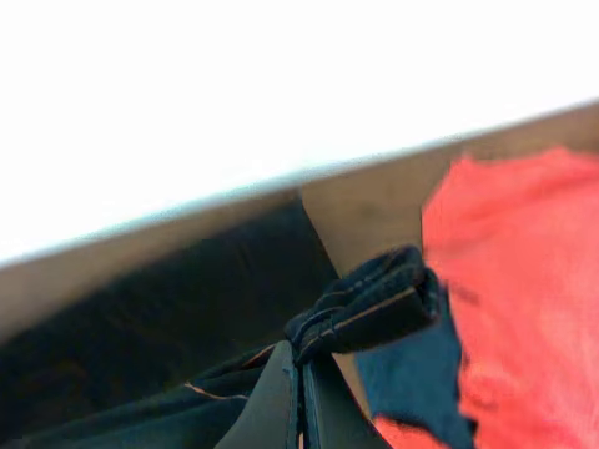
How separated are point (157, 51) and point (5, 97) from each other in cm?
13.1

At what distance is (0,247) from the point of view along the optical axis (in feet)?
1.635

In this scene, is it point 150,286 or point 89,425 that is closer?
point 89,425

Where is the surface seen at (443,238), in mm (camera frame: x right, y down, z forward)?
(164, 16, 460)

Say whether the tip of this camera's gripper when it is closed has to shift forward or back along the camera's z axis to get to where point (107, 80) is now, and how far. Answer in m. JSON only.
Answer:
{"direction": "forward", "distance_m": 0.246}

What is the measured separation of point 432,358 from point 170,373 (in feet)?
0.904

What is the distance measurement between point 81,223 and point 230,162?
0.667 ft

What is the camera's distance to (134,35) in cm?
31.3

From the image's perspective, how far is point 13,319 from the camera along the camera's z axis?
19.20 inches

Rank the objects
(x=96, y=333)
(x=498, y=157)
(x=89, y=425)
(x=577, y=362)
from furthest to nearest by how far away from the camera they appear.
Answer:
1. (x=498, y=157)
2. (x=96, y=333)
3. (x=89, y=425)
4. (x=577, y=362)

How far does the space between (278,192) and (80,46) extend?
28.1 cm

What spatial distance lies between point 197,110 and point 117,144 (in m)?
0.089

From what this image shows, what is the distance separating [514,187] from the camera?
47.4 cm

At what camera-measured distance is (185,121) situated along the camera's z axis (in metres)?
0.402

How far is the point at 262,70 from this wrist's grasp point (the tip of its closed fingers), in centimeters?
33.1

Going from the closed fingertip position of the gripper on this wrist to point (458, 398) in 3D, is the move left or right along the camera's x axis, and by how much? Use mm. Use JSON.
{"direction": "right", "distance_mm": 149}

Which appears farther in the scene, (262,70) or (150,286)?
(150,286)

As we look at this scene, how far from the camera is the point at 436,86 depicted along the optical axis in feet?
1.481

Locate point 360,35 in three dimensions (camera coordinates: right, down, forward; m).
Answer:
(0.055, -0.173, 0.368)

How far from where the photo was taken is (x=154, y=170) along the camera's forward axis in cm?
45.0

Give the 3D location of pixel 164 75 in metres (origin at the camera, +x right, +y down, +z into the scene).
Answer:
(-0.118, -0.130, 0.350)

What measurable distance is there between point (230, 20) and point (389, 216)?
0.941 ft

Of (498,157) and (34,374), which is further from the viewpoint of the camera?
(498,157)

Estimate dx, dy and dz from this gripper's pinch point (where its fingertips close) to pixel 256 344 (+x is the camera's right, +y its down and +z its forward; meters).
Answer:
(-0.046, 0.097, 0.348)

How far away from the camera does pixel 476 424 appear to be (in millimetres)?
360

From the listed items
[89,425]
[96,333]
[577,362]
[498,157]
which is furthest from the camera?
[498,157]

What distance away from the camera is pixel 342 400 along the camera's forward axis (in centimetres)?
6.5
